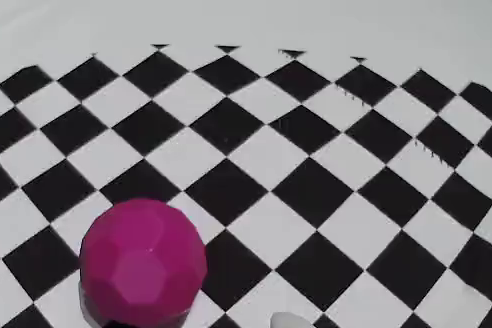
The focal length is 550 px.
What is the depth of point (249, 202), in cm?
17.6
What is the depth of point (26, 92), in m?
0.205
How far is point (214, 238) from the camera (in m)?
0.169
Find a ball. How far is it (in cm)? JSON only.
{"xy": [142, 254], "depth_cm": 12.9}
